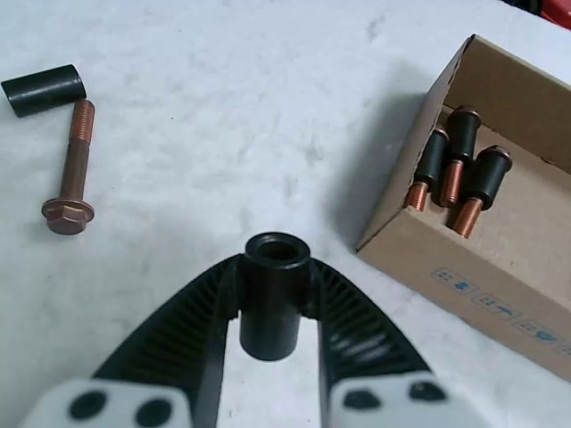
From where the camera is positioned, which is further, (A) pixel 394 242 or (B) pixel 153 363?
(A) pixel 394 242

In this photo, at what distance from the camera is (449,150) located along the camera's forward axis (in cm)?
24.0

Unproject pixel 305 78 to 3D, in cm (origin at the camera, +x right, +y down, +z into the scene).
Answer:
(1.6, -8.7, 27.3)

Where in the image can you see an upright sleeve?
[277,312]

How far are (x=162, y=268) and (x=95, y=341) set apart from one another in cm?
4.1

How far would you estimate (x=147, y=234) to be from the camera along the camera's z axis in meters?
0.201

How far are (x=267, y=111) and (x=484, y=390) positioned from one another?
190 millimetres

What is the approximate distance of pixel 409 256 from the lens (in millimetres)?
187

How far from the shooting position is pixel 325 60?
0.937 feet

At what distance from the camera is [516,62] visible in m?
0.228

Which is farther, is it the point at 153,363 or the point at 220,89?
the point at 220,89

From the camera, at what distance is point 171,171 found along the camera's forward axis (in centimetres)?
22.1

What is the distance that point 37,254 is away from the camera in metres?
0.189

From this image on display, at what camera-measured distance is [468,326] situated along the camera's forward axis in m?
0.203

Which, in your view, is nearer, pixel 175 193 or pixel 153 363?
pixel 153 363

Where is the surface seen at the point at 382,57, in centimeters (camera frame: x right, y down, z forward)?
(7.4, -11.1, 30.0)

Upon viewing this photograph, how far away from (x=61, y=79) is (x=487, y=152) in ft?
0.775

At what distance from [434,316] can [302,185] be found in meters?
0.098
